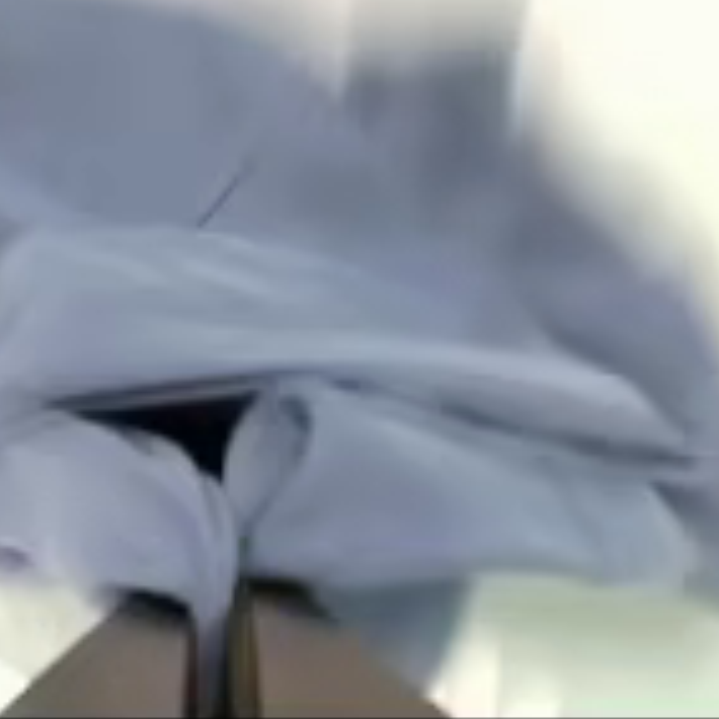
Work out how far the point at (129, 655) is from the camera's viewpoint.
146 millimetres
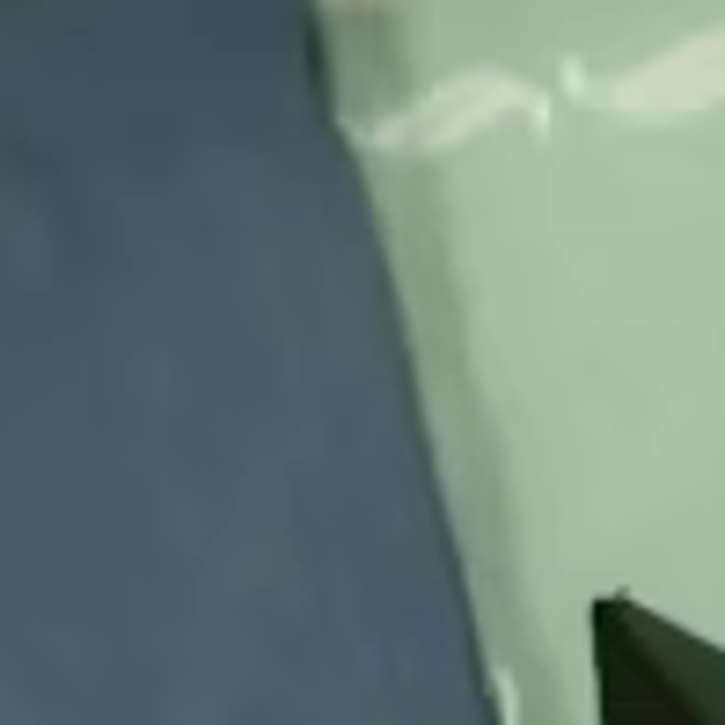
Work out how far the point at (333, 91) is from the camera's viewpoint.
251 millimetres
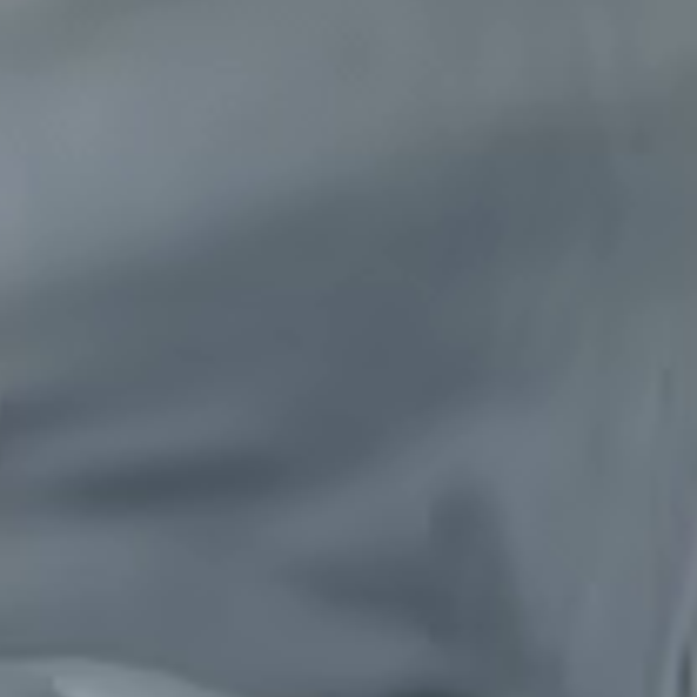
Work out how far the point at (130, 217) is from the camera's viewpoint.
260 millimetres
